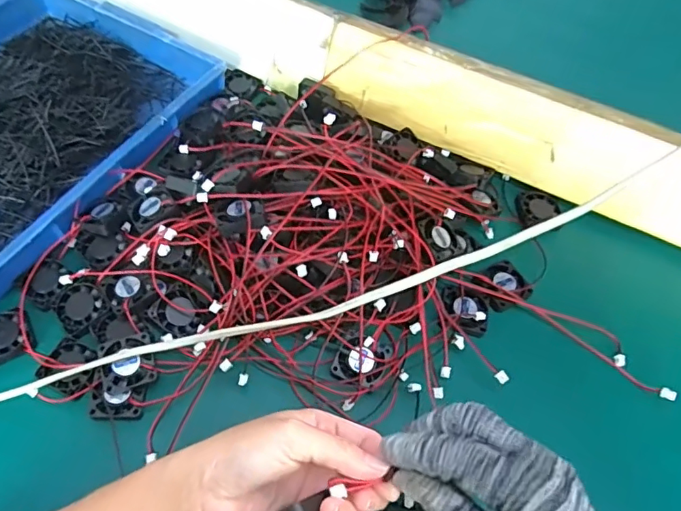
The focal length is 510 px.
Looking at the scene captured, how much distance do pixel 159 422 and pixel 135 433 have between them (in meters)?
0.021

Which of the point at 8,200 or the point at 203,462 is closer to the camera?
the point at 203,462

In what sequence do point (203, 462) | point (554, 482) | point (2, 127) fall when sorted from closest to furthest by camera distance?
point (554, 482), point (203, 462), point (2, 127)

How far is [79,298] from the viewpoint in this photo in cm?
41.9

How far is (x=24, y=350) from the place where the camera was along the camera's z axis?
1.291 feet

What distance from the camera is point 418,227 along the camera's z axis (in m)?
0.455

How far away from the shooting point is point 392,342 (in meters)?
0.435

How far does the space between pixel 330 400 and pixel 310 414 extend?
8.4cm

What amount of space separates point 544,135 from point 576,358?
0.209 metres

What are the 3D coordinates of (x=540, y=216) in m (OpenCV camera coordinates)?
(0.199, -0.039, 0.530)

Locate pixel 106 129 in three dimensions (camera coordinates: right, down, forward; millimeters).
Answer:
(-239, -129, 505)

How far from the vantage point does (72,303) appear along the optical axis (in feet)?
1.370

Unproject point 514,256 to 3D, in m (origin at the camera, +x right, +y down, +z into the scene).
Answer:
(0.160, 0.001, 0.490)

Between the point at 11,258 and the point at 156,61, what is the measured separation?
12.03 inches

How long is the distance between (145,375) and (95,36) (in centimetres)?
40.9

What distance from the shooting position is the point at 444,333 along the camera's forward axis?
0.430 meters

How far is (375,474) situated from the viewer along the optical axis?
278mm

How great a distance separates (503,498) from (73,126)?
1.589 feet

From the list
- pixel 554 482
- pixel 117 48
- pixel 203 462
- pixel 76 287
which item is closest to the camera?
pixel 554 482

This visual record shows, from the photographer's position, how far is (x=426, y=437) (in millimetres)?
266

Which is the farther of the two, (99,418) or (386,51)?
(386,51)

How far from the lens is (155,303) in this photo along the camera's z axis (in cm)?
40.9
